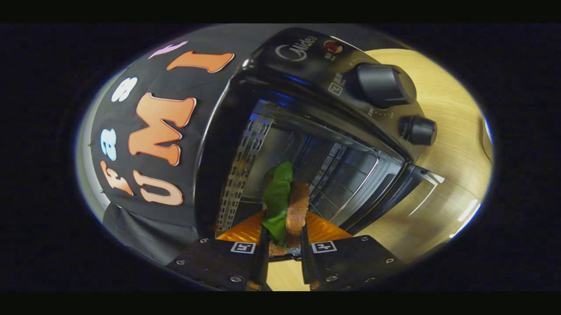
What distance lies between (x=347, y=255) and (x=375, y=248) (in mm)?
19

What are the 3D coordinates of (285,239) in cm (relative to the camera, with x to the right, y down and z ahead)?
(0.1, 7.2, 10.2)

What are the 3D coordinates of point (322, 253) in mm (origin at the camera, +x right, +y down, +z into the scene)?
(20, 56, 61)

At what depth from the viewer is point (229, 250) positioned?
0.063m

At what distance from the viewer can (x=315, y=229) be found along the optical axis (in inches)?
3.73

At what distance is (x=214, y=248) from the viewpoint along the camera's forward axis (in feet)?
0.205

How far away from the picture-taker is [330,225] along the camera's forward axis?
9.6 centimetres

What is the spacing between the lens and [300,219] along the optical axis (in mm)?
100

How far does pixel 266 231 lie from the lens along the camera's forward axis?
9.6cm

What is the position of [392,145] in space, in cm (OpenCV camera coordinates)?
(9.3, -1.8, 9.7)

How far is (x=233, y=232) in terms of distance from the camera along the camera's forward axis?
0.297 feet

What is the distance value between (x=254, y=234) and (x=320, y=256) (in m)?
0.051

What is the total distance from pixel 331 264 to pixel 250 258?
42 mm

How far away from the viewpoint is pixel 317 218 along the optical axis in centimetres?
10.9

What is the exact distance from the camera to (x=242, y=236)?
0.285 ft
